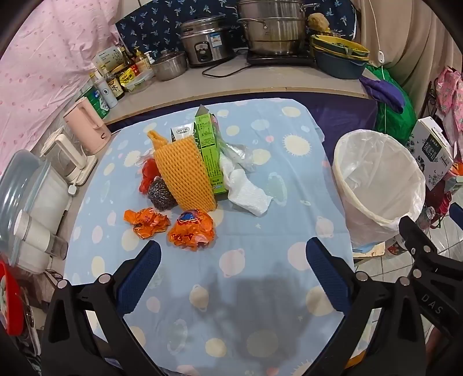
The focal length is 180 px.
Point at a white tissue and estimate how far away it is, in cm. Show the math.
Pixel: (248, 196)
Edges: (221, 169), (265, 212)
Apparent size = sqrt((265 - 221)^2 + (212 - 169)^2) = 62 px
Real size: about 10.1 cm
Depth = focal length * real size / apparent size = 180 * 10.1 / 62 = 29.3 cm
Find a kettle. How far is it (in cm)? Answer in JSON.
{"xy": [89, 119], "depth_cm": 50.3}
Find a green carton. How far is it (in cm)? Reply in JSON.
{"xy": [206, 123], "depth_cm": 30.5}
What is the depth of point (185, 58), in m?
0.690
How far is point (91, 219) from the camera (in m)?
0.362
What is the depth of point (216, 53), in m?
0.653
